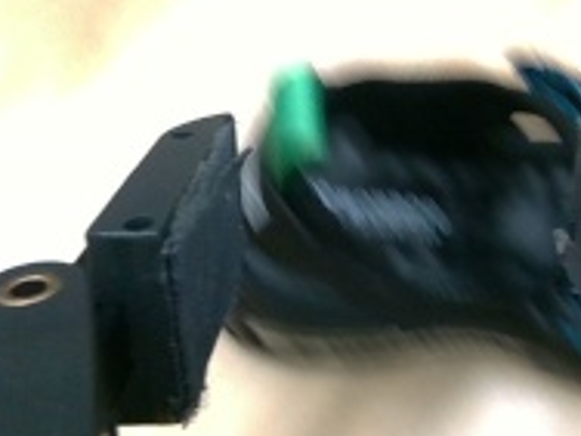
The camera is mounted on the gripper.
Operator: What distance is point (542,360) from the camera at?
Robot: 19.7 centimeters
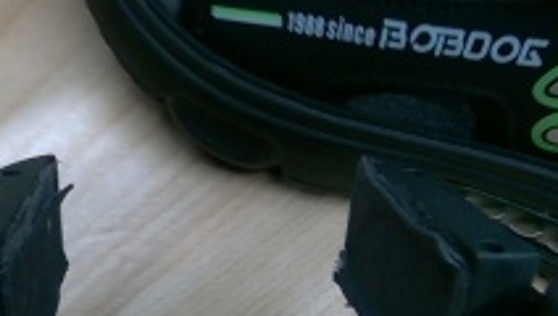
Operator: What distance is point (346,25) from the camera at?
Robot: 11.4 centimeters
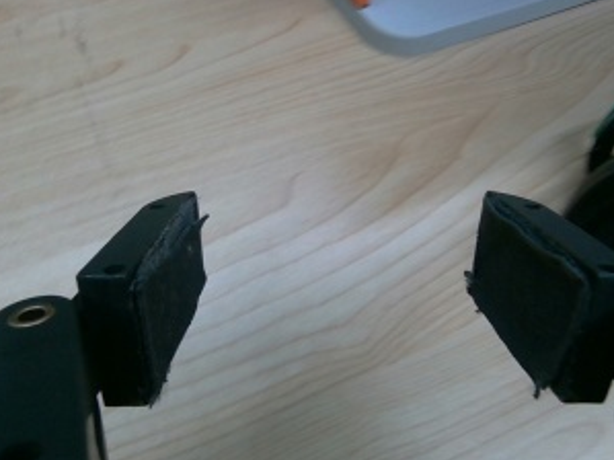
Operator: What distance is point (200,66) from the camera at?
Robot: 21.6 centimeters
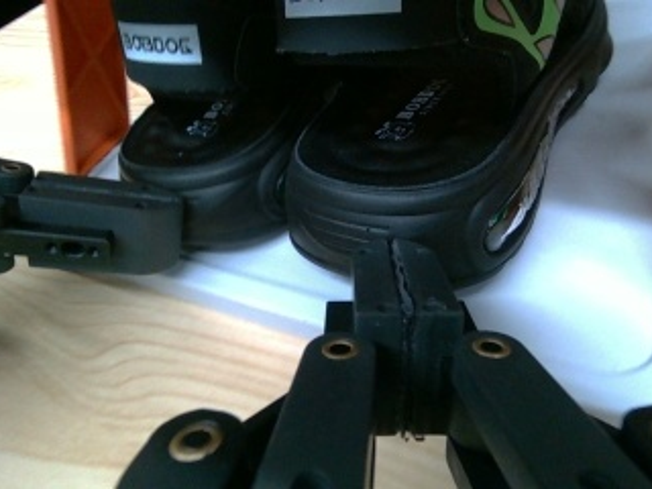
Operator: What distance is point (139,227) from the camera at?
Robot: 13.6 centimeters
